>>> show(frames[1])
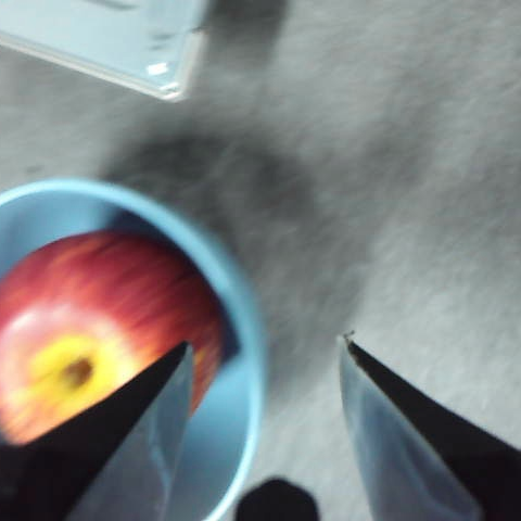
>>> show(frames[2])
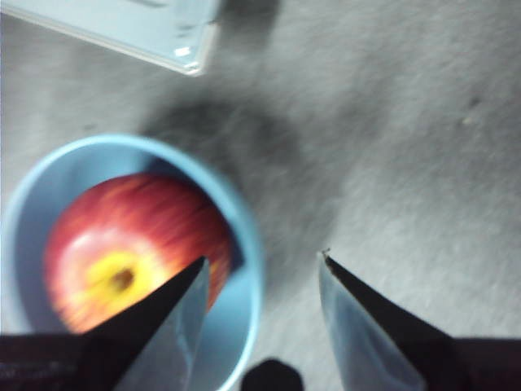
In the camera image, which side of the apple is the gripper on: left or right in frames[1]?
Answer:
right
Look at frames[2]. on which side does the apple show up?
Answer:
left
